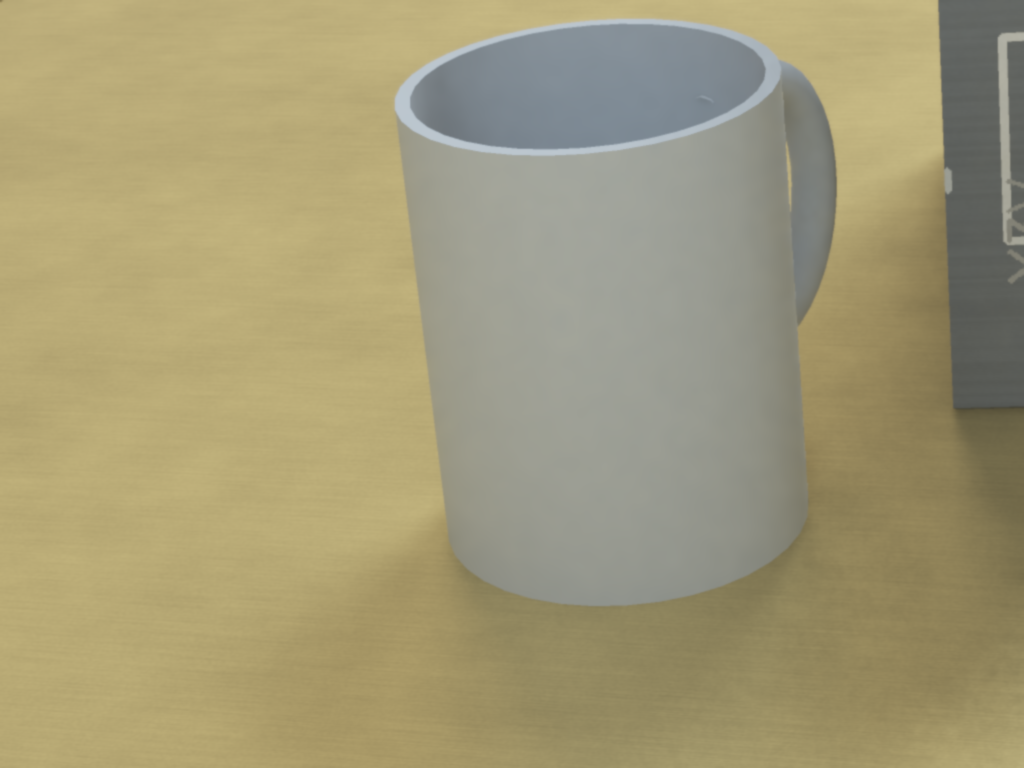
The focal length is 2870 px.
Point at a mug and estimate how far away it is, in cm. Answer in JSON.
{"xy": [617, 301], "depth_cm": 54.6}
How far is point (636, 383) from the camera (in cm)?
55.4
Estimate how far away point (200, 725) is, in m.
0.550
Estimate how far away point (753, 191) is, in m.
0.552
